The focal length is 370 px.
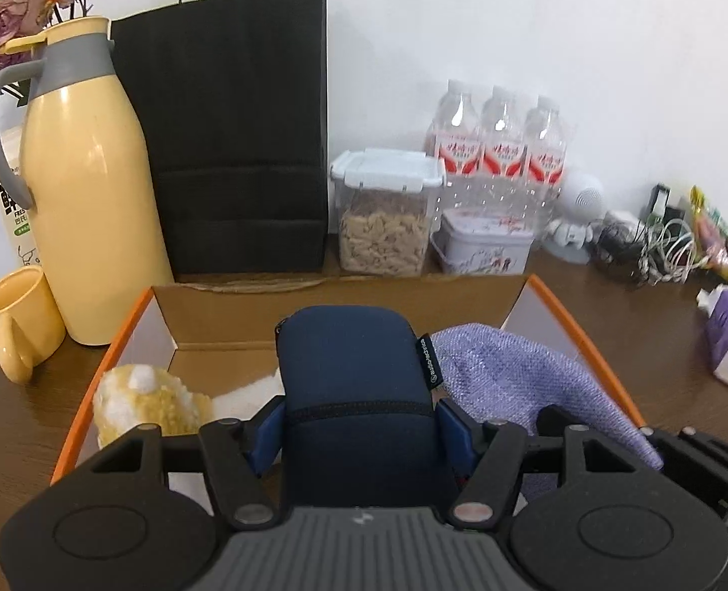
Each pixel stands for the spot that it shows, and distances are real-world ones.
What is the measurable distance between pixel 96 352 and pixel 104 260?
9.8 centimetres

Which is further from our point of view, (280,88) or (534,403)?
(280,88)

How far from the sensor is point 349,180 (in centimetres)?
36.4

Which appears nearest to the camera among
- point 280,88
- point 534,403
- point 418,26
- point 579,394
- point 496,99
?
point 579,394

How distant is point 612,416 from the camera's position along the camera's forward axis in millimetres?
128

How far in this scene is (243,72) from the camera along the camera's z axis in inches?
12.59

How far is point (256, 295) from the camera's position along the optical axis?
290 millimetres

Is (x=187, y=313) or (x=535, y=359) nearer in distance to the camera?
(x=535, y=359)

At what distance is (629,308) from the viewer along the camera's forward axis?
40.5cm

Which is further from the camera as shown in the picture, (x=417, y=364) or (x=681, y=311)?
(x=681, y=311)

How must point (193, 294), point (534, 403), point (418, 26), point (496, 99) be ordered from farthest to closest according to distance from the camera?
point (496, 99) > point (418, 26) > point (193, 294) > point (534, 403)

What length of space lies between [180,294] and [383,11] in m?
0.41

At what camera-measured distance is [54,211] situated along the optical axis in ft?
0.77

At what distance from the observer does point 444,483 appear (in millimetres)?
119

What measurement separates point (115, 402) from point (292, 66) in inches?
12.90

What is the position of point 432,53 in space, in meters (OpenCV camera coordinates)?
(0.088, -0.316, 0.408)

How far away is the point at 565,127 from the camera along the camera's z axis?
46.0 cm

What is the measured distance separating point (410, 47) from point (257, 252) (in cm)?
32.6

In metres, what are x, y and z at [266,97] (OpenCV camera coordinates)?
(-0.098, -0.202, 0.334)

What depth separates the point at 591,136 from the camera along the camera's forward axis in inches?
18.28

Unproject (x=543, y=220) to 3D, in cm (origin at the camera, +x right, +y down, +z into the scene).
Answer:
(26.7, -11.4, 50.5)

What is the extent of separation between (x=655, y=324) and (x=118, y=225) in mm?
614
